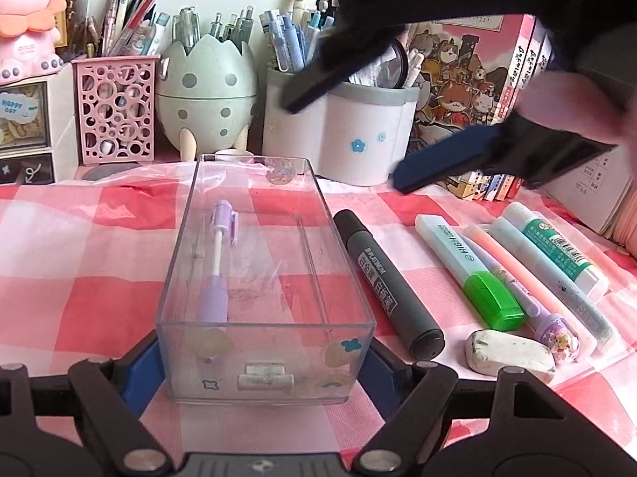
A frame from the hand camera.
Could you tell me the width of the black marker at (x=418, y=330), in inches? 0.7
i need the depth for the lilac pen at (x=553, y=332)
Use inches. 6.9
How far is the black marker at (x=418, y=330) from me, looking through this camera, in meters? 0.171
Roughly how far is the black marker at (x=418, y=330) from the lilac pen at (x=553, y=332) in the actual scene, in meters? 0.089
